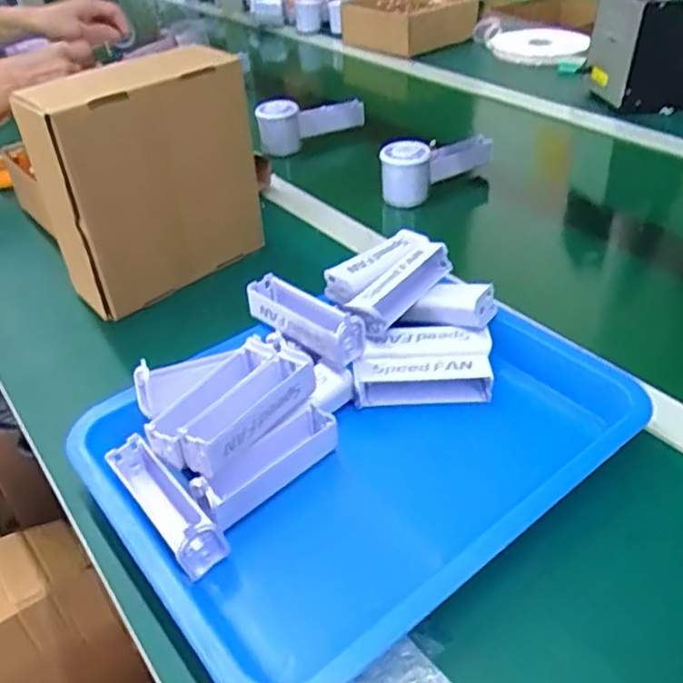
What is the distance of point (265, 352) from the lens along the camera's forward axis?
0.458 metres

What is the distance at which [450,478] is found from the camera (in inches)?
18.18

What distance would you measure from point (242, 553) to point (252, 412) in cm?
8.8

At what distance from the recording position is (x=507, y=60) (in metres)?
1.285

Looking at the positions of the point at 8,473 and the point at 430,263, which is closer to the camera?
the point at 430,263

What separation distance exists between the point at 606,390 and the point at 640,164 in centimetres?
68.8

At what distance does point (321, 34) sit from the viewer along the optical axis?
1.645 metres

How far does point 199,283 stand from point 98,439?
0.788ft

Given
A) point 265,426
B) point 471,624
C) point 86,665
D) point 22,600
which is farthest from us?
point 86,665

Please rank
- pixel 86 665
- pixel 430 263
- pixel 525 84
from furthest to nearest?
pixel 525 84 > pixel 86 665 > pixel 430 263

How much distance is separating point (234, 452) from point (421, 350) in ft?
0.570

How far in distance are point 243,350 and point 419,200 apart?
1.375 feet

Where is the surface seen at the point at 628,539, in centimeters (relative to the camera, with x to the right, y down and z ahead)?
(17.8, 12.2, 40.9)

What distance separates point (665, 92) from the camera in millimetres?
990

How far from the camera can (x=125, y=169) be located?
0.661 m

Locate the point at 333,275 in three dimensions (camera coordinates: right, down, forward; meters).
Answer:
(-0.006, -0.053, 0.538)

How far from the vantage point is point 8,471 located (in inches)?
47.21

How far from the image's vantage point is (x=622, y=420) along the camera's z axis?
17.20 inches

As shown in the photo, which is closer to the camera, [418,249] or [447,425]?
[447,425]

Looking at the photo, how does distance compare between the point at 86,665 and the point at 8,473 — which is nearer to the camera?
the point at 86,665

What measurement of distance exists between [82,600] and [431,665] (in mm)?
579

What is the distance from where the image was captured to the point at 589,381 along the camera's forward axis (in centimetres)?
47.2

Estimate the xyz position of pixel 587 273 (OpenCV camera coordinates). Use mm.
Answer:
(428, -118, 1154)
